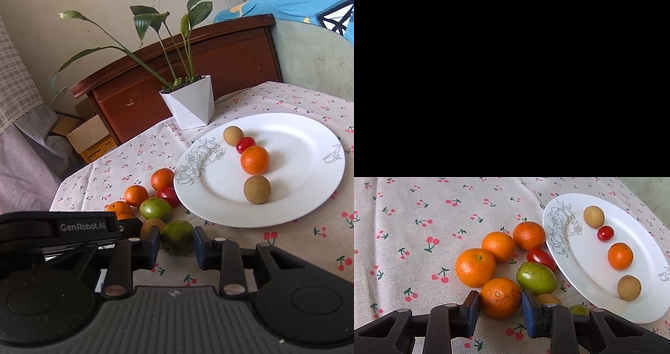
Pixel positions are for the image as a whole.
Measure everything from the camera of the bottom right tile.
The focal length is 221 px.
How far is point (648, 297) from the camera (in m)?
0.217
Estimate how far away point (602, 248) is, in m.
0.259
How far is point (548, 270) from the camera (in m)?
0.186
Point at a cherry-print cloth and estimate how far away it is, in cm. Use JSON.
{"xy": [389, 205], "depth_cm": 21.5}
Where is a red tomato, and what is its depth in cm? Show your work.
Position in the image: (541, 259)
Edges: (528, 252), (555, 264)
Span in pixels = √((555 - 528)² + (264 - 252)²) = 30 px
True span ≈ 2.9 cm
Depth = focal length × true span / span in pixels = 221 × 2.9 / 30 = 21.4 cm
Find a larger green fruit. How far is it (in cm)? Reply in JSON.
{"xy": [535, 278], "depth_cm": 17.8}
